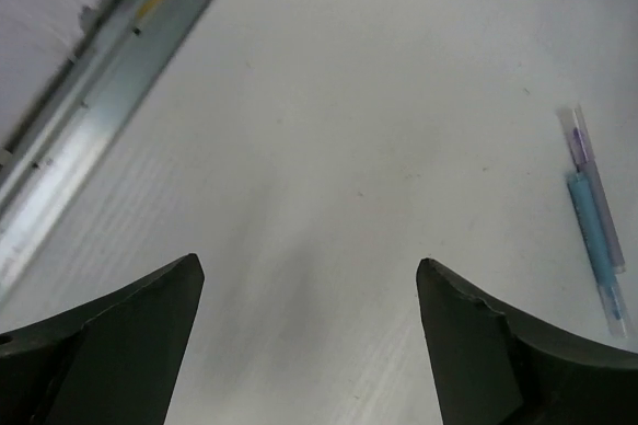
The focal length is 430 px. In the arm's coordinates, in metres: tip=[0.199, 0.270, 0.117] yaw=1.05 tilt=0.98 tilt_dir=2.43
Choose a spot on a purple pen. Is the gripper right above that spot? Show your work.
Purple pen: at (571, 119)
Spot straight below the gripper: (264, 260)
Error right in the picture ≈ 0.215 m
Error up in the picture ≈ 0.100 m
Picture right, in the arm's axes = (cos(yaw), sin(yaw)) = (cos(1.05), sin(1.05)) = (0.498, 0.867)
Picture up, in the arm's axes = (-sin(yaw), cos(yaw)) = (-0.867, 0.498)
Move = error right · picture right + error up · picture up = 0.215 · (0.498, 0.867) + 0.100 · (-0.867, 0.498) = (0.020, 0.236) m
New position = tip + move = (0.199, 0.270) + (0.020, 0.236) = (0.219, 0.506) m
Distance to move = √(0.020² + 0.236²) = 0.237 m
Lined up (within 0.02 m)? 0.237 ≥ 0.02, so no
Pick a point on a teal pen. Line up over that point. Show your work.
Teal pen: at (579, 186)
Spot straight below the gripper: (264, 260)
Error right in the picture ≈ 0.211 m
Error up in the picture ≈ 0.051 m
Picture right, in the arm's axes = (cos(yaw), sin(yaw)) = (cos(1.05), sin(1.05)) = (0.498, 0.867)
Picture up, in the arm's axes = (-sin(yaw), cos(yaw)) = (-0.867, 0.498)
Move = error right · picture right + error up · picture up = 0.211 · (0.498, 0.867) + 0.051 · (-0.867, 0.498) = (0.061, 0.208) m
New position = tip + move = (0.199, 0.270) + (0.061, 0.208) = (0.260, 0.478) m
Distance to move = √(0.061² + 0.208²) = 0.217 m
Already lined up (within 0.02 m)? 0.217 ≥ 0.02, so no
